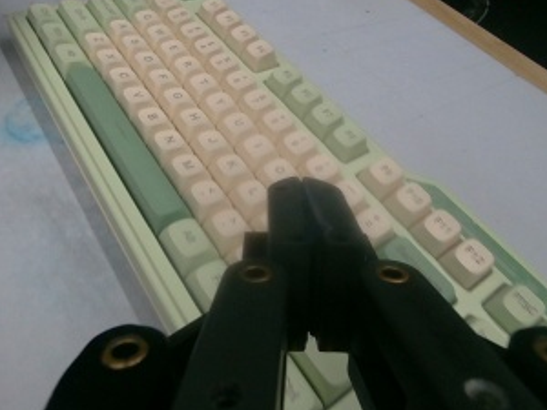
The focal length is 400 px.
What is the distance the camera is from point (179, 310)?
154 millimetres

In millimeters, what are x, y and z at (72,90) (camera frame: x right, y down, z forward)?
(-111, -63, 215)

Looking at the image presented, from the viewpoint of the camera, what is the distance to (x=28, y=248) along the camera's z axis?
17.8 cm

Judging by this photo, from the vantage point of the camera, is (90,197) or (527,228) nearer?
(90,197)

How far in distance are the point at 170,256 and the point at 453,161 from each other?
0.209 metres

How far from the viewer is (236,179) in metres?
0.189

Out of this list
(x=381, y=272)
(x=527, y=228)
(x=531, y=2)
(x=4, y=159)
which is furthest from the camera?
(x=531, y=2)

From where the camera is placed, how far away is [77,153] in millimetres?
199

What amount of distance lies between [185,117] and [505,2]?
1.951 metres

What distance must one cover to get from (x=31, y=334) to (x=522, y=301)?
0.658 ft

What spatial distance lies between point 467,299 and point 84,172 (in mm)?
189

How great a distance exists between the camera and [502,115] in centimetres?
32.7

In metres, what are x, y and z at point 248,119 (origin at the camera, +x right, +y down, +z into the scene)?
(-0.013, -0.046, 0.213)

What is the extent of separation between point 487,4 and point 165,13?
1846 millimetres

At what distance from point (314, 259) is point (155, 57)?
0.656 feet

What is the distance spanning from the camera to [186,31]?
25.0cm

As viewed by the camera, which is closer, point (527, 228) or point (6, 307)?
point (6, 307)

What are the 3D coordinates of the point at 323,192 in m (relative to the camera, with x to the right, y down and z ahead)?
(0.012, -0.003, 0.098)

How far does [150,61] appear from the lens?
0.756 feet

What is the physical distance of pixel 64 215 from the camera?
0.629 feet

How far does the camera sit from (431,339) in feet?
0.188

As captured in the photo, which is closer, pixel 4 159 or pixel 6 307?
pixel 6 307

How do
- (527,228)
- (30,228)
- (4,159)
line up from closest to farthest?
(30,228)
(4,159)
(527,228)
